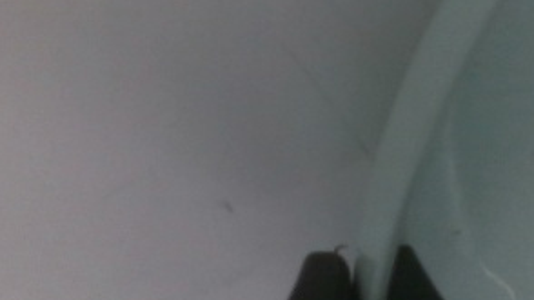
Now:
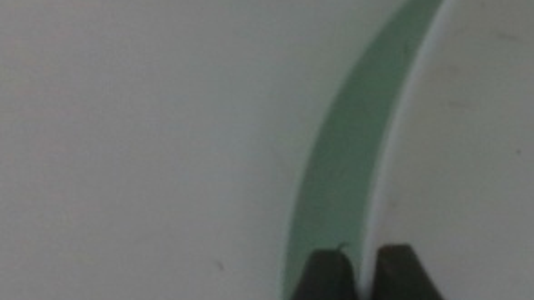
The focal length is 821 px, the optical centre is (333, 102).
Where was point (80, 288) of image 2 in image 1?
[70, 266]
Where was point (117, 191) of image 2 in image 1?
[98, 131]
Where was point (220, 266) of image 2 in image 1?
[258, 209]
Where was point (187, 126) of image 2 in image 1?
[186, 23]
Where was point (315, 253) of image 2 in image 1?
on the gripper
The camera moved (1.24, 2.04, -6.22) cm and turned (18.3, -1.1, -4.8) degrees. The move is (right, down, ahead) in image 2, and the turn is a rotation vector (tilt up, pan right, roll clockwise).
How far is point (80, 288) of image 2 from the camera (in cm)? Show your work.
Same point in image 1: (70, 266)
Lens distortion: small
Without the rotation = (70, 266) rotated by (-18.3, 1.1, 4.8) degrees = (30, 539)
Parallax in y = 539 − 288 = 251 px
Pixels from centre = 539 − 102 = 437 px
Depth = (focal length × move down − pixels from centre × move ahead) / parallax = (821 × 2.04 − 437 × (-6.22)) / 251 = (1674.84 − (-2718.14)) / 251 = 4392.98 / 251 = 17.5 cm
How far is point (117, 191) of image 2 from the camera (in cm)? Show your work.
Same point in image 1: (98, 131)
Lens distortion: small
Without the rotation = (98, 131) rotated by (-18.3, 1.1, 4.8) degrees = (88, 384)
Parallax in y = 384 − 191 = 193 px
Pixels from centre = 384 − 102 = 282 px
Depth = (focal length × move down − pixels from centre × move ahead) / parallax = (821 × 2.04 − 282 × (-6.22)) / 193 = (1674.84 − (-1754.04)) / 193 = 3428.88 / 193 = 17.8 cm
